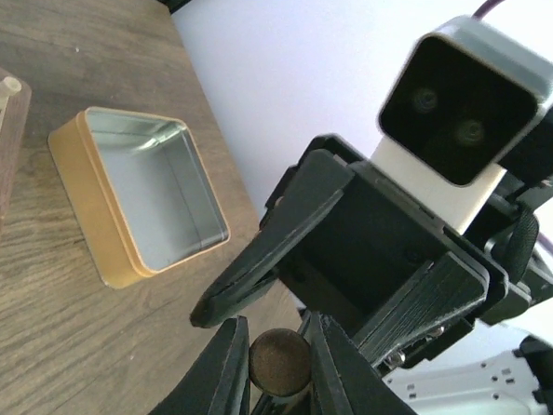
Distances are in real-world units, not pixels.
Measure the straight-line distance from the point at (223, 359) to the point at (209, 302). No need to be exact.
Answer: 0.04m
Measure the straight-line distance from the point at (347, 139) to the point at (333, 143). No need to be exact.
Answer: 0.58m
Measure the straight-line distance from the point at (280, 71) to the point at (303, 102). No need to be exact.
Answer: 0.08m
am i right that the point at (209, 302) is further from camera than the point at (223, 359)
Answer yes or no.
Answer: yes
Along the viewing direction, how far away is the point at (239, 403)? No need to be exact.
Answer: 0.07m
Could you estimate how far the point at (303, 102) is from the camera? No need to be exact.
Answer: 0.74m
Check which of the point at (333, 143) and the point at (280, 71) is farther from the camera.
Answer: the point at (280, 71)
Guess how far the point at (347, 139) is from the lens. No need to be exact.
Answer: 0.73m
